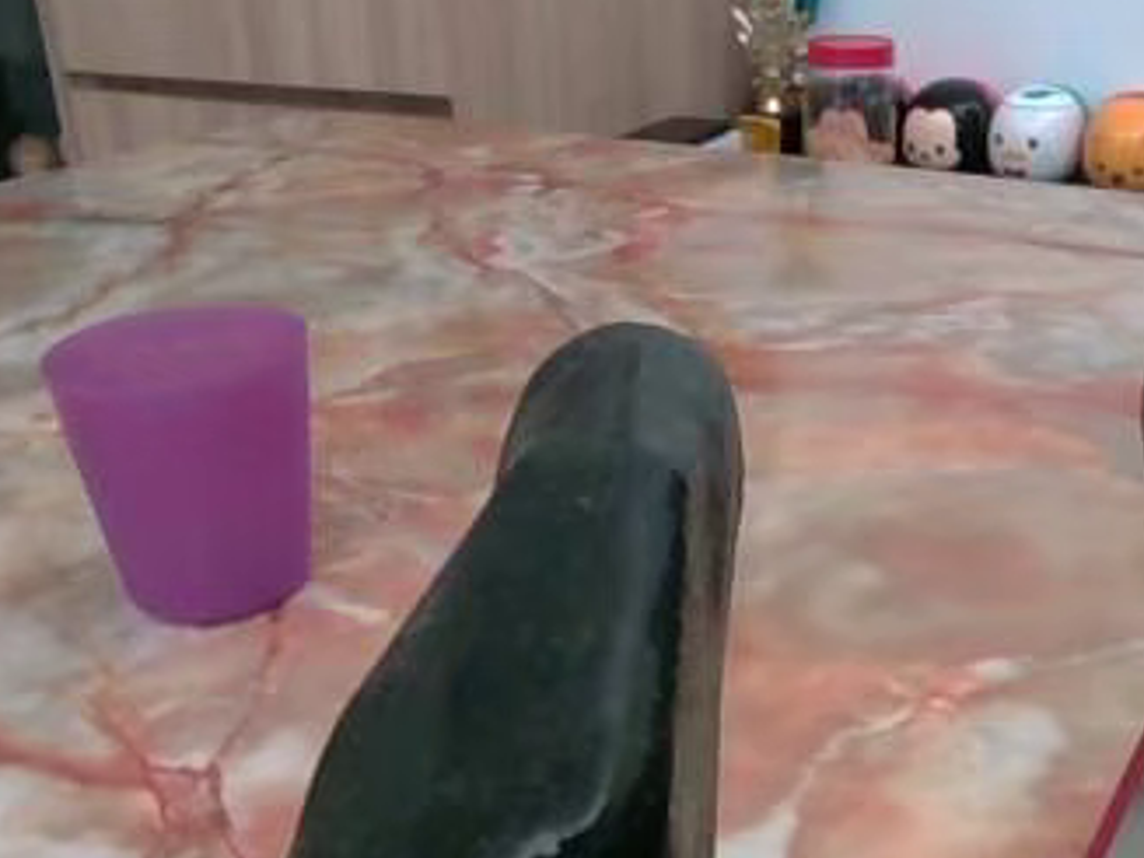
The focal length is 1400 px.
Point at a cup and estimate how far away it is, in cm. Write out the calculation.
Position in the image: (180, 404)
Edge pixels: (81, 472), (308, 458)
Size in pixels = sqrt((308 - 81)^2 + (472 - 458)^2) = 227 px
Actual size: about 6.3 cm
Distance = focal length * actual size / size in pixels = 1400 * 6.3 / 227 = 38.9 cm
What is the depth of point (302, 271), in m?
0.77
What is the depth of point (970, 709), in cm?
38.2
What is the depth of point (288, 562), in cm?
43.2
